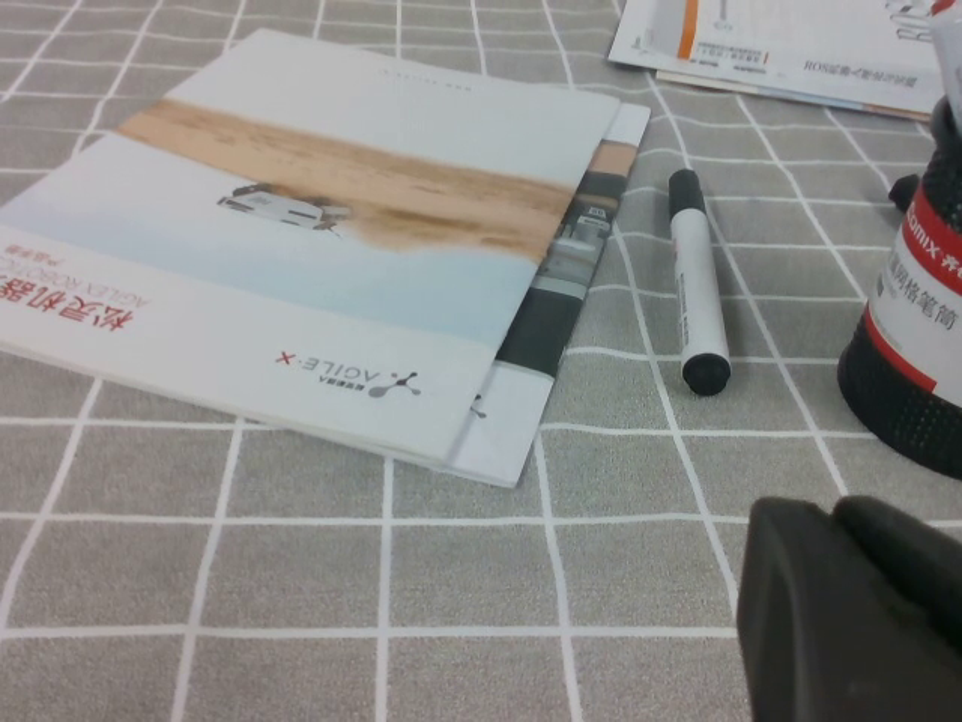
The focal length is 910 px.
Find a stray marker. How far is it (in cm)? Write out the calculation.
Pixel: (695, 288)
Endpoints: (677, 284), (716, 281)
Span in pixels = sqrt((716 - 677)**2 + (284 - 281)**2) = 39 px
True span ~ 1.4 cm
Distance = focal length * true span / span in pixels = 910 * 1.4 / 39 = 32.7 cm
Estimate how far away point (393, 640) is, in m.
0.236
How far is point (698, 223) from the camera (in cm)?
36.7
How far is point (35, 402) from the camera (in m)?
0.306
